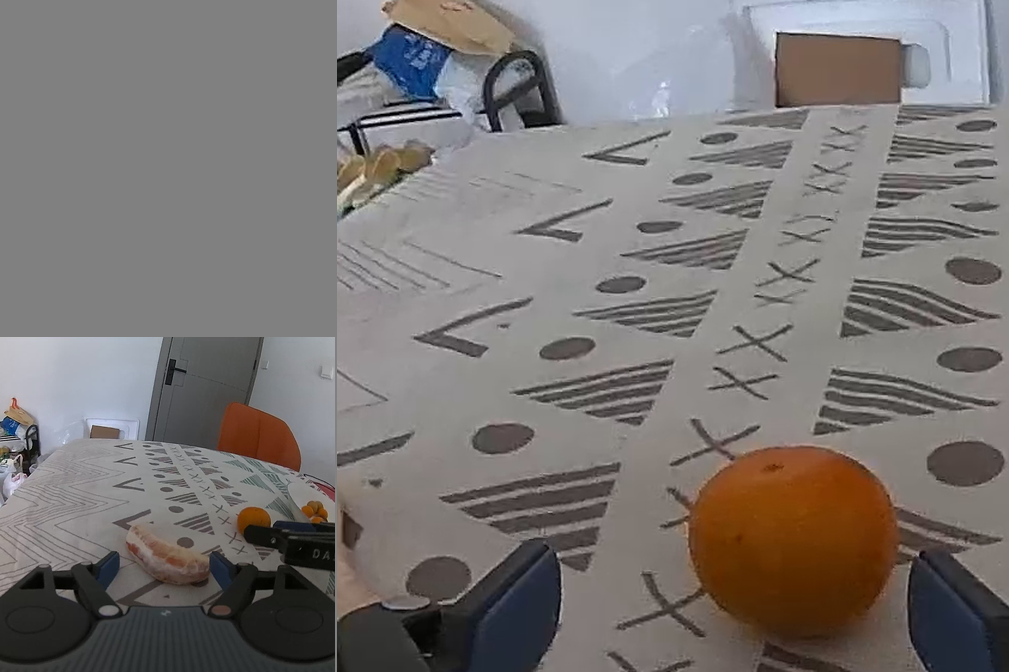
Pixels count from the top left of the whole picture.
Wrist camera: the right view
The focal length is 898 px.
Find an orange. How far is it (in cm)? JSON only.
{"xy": [792, 542], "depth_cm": 16.6}
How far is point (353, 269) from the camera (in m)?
0.378
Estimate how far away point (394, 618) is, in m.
0.089
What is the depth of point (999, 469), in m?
0.207
